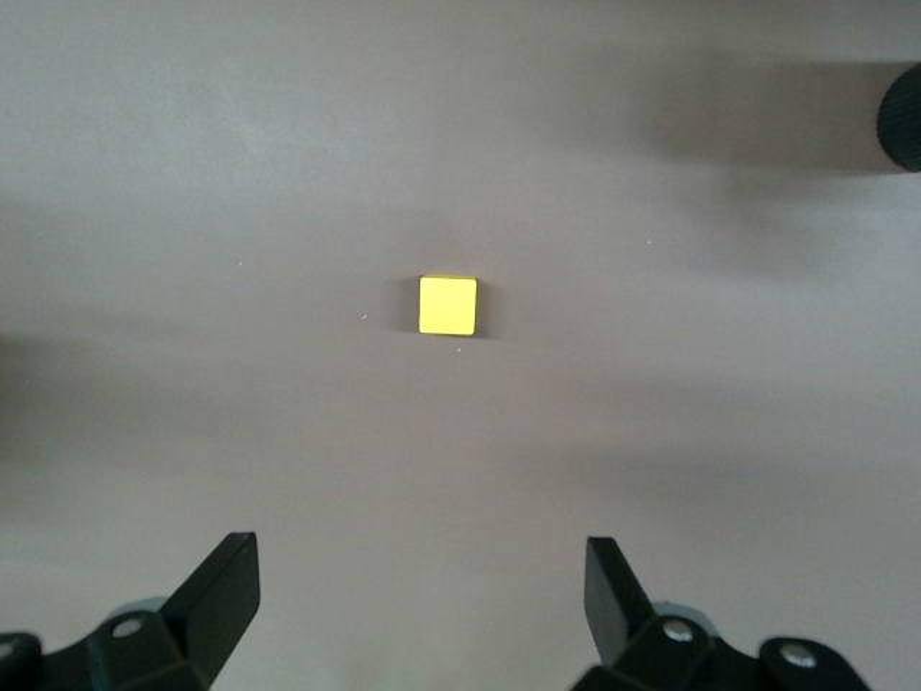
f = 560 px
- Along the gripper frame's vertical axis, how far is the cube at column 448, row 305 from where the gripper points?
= Up 0.058 metres.
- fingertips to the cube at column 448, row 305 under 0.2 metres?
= No.
